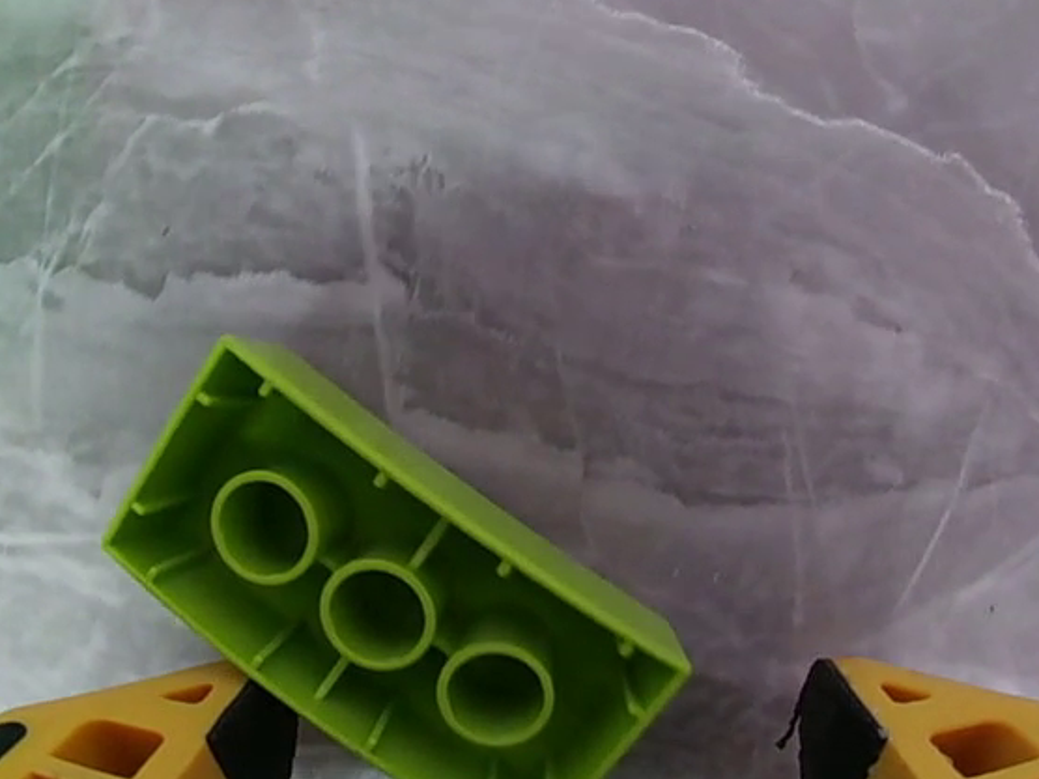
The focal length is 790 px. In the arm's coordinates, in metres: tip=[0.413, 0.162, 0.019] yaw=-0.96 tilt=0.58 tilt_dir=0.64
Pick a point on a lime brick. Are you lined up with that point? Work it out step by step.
Lime brick: pixel (398, 619)
Where the gripper would land: (557, 705)
Gap right in the image ~ -0.019 m
Gap up in the image ~ 0.013 m
Image right, in the arm's axes = (cos(yaw), sin(yaw)) = (cos(-0.96), sin(-0.96)) = (0.574, -0.819)
Image up, in the arm's axes = (-sin(yaw), cos(yaw)) = (0.819, 0.574)
Move = gap right * image right + gap up * image up = -0.019 * (0.574, -0.819) + 0.013 * (0.819, 0.574) = (0.000, 0.023) m
Goal = tip + move = (0.413, 0.162) + (0.000, 0.023) = (0.413, 0.185) m
Length of the move = sqrt(0.000**2 + 0.023**2) = 0.023 m
Lined up (within 0.02 m)? 0.023 >= 0.02, so no
